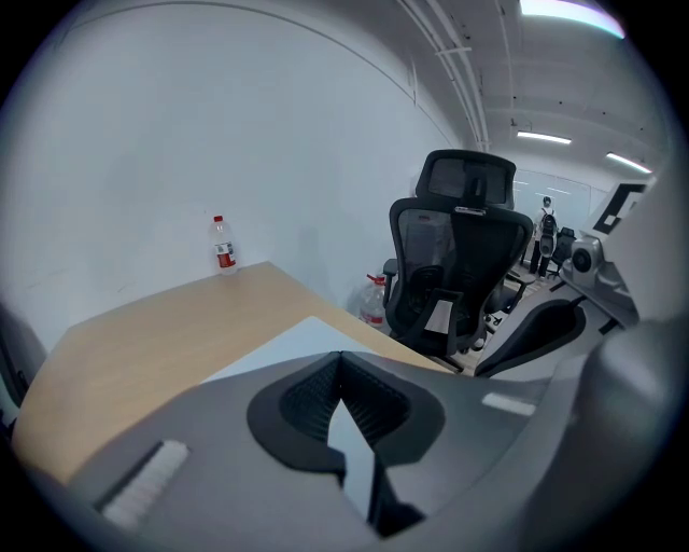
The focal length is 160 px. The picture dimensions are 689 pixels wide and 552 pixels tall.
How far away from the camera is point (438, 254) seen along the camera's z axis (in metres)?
0.601

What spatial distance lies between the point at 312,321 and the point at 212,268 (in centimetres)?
54.4

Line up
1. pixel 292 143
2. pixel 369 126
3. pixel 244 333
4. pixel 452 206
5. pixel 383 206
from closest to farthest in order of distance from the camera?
1. pixel 244 333
2. pixel 452 206
3. pixel 292 143
4. pixel 369 126
5. pixel 383 206

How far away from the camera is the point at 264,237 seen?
697mm

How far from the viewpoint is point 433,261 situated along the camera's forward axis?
2.070ft

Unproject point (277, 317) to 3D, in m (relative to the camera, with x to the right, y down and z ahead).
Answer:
(-0.155, 0.104, 0.360)

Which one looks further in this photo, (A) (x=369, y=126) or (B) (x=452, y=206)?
(A) (x=369, y=126)

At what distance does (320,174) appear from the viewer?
2.594 ft

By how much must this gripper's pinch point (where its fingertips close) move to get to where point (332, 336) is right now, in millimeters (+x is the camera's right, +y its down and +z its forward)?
(-29, 70, 194)

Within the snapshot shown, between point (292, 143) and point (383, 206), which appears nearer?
point (292, 143)

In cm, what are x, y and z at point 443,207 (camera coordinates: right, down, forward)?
(33.0, -21.8, 46.4)

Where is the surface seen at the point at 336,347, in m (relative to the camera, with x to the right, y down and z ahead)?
(-0.012, 0.134, 0.277)

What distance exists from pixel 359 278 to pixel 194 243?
3.506 feet

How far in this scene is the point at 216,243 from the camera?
53.3 cm

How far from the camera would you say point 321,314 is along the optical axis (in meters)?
0.372

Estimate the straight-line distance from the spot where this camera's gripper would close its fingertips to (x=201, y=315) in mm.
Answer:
465

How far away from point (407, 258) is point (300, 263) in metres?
0.551

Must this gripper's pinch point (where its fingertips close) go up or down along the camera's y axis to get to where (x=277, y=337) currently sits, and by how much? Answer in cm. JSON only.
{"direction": "down", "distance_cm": 7.5}

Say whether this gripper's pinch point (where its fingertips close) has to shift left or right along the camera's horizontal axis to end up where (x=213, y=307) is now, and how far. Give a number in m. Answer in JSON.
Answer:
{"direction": "left", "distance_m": 0.375}

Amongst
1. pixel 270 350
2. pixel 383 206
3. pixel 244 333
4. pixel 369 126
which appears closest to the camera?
pixel 270 350

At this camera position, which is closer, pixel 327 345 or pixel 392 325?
pixel 327 345

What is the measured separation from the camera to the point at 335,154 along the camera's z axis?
2.665 ft

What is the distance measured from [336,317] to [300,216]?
0.621 metres

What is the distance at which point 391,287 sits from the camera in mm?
1063

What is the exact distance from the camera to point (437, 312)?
650 millimetres

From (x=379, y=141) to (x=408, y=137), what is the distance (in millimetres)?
561

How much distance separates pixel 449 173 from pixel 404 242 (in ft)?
0.997
